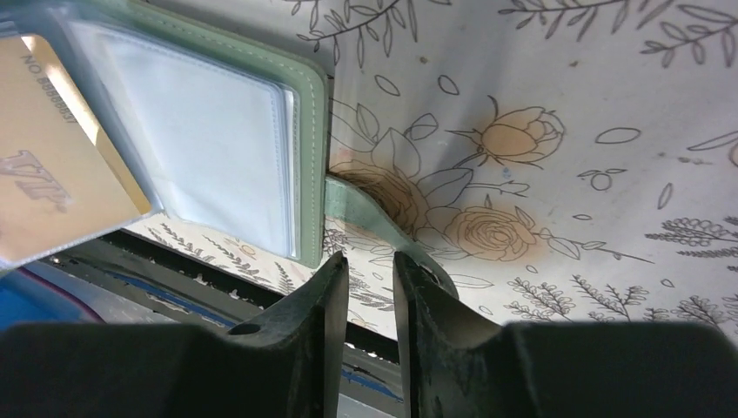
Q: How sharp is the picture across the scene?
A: It is somewhat soft, with the dark gripper fingers in the foreground looking blurry.
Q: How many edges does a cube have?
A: 12 edges
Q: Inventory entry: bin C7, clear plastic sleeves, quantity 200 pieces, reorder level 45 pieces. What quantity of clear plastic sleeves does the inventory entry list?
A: 200 pieces
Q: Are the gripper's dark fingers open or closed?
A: They are slightly open, with a narrow gap between them.
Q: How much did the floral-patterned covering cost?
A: Can't tell from the photo.
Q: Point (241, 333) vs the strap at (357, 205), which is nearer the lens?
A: Point (241, 333)
